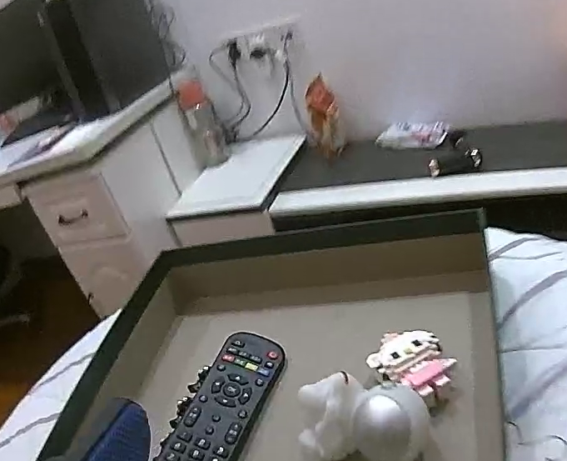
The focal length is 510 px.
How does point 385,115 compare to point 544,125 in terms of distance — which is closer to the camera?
point 544,125

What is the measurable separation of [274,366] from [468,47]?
1.178 m

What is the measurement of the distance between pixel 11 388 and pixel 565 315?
6.272 feet

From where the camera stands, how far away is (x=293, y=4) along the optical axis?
1340mm

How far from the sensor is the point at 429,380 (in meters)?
0.285

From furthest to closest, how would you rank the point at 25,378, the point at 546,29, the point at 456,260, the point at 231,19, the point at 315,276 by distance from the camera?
1. the point at 25,378
2. the point at 231,19
3. the point at 546,29
4. the point at 315,276
5. the point at 456,260

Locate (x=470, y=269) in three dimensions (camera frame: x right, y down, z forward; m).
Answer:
(0.142, 0.029, 0.374)

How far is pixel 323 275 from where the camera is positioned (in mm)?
419

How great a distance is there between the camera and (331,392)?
10.45 inches

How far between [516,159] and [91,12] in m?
1.147

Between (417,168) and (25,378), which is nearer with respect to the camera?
(417,168)

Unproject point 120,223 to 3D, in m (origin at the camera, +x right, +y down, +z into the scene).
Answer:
(-0.410, -0.020, 1.245)

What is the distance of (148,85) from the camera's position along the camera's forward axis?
1.417 m

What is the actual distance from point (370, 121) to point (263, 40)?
39.2 centimetres

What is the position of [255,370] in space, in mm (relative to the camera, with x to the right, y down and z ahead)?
(-21, 96, 349)

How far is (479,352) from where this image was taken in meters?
0.315

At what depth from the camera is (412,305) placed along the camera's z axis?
0.377 meters

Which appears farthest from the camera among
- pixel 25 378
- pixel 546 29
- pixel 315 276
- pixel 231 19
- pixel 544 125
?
pixel 25 378

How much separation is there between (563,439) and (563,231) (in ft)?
3.093

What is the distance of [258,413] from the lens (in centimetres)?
33.1

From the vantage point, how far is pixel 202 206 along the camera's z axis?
136.2 centimetres

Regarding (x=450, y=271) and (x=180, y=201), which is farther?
(x=180, y=201)

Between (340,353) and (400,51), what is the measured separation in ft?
3.785
